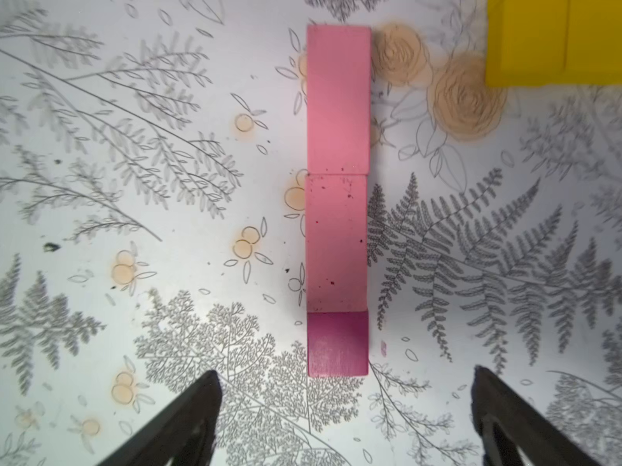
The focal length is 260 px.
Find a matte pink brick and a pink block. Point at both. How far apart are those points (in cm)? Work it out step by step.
Matte pink brick: pixel (336, 195), depth: about 12.0 cm
Pink block: pixel (338, 46), depth: about 11.6 cm
Difference across the image: about 6.1 cm
Depth difference = 12.0 - 11.6 = 0.4 cm
Straight-line distance = sqrt(difference across the image^2 + depth difference^2) = sqrt(6.1^2 + 0.4^2) = 6.1 cm
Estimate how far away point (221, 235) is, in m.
0.14
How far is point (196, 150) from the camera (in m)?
0.13
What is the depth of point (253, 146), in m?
0.13
